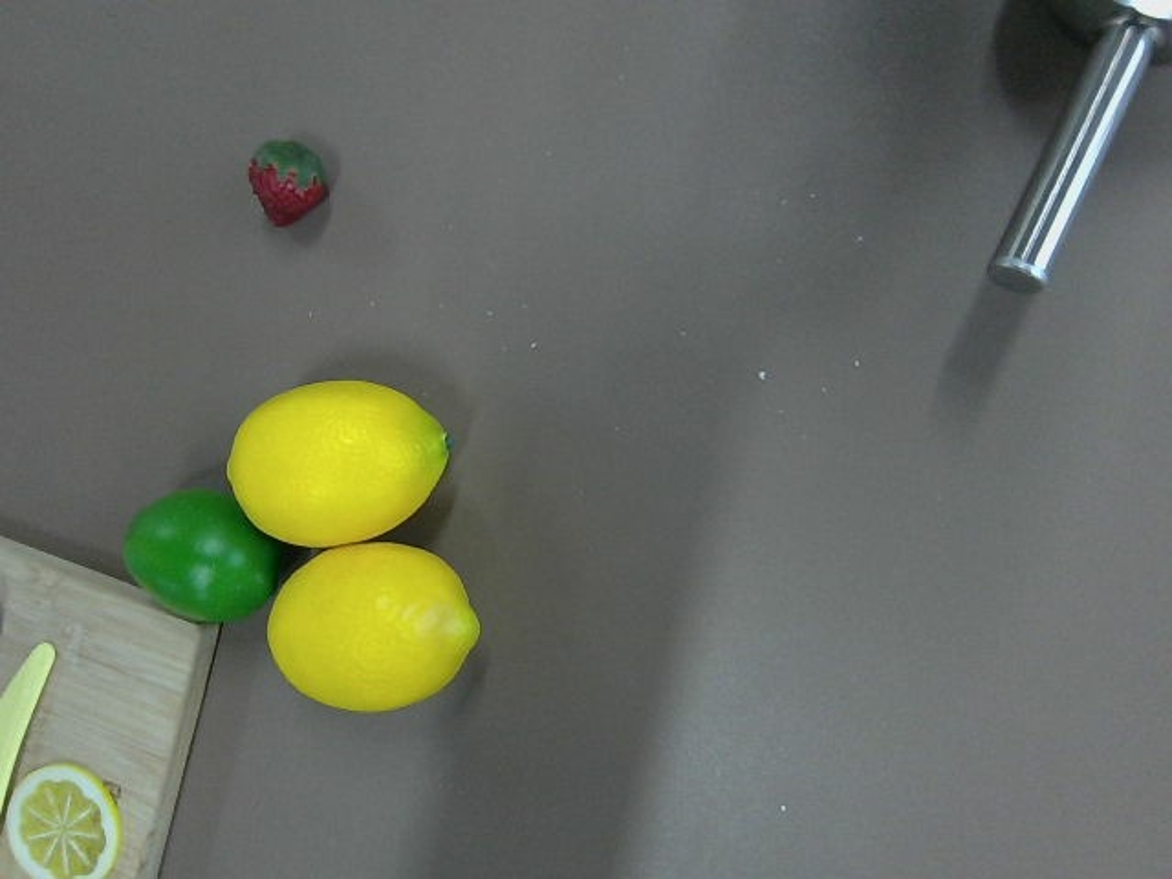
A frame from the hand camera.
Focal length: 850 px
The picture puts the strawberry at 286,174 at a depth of 36.0 centimetres.
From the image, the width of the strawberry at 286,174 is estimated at 3.0 centimetres.
